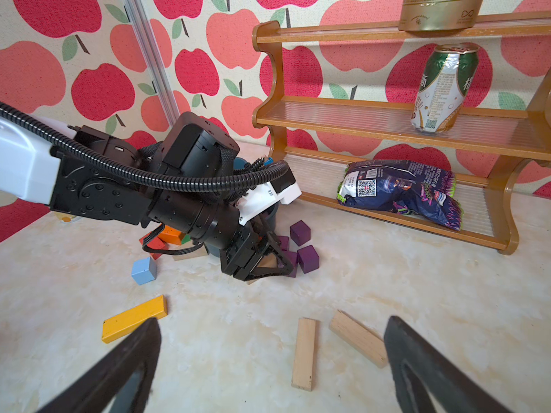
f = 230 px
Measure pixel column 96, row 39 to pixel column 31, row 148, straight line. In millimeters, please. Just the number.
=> 660
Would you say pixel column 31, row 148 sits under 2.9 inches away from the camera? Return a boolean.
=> false
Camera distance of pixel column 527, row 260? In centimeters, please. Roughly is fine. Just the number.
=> 39
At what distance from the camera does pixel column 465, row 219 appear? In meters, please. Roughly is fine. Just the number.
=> 0.46
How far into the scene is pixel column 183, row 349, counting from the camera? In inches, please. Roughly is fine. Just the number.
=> 13
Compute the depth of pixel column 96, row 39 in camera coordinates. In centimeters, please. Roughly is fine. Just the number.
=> 61
